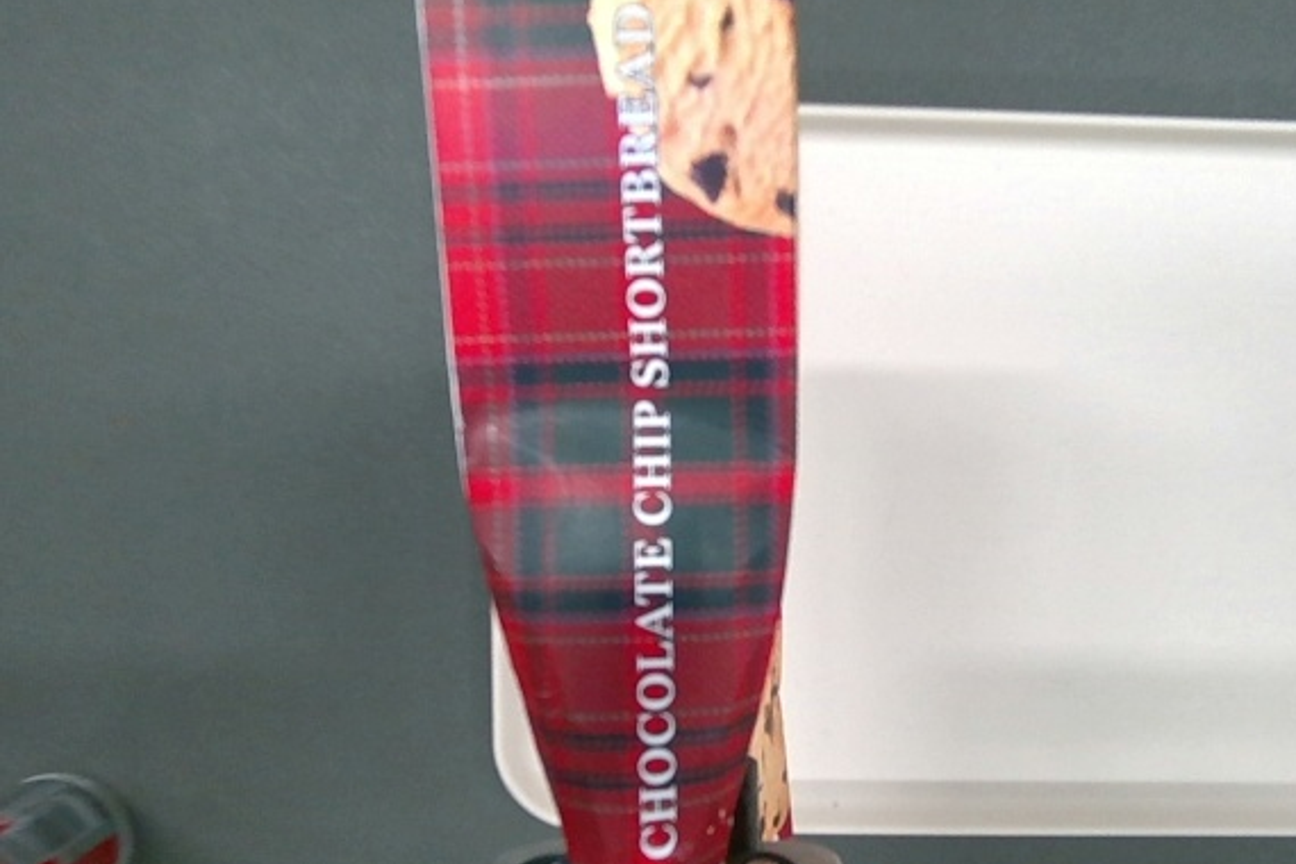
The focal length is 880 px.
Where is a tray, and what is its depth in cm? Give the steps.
Pixel: (1124, 560)
Edges: (1119, 119), (1119, 833)
Size in the image = 833 - 119 = 714 px
Physical size: about 28.1 cm
Depth = focal length * physical size / size in the image = 880 * 28.1 / 714 = 34.6 cm
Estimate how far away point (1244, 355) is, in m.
0.338
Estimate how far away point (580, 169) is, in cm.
9.0
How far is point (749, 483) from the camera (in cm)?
10.0
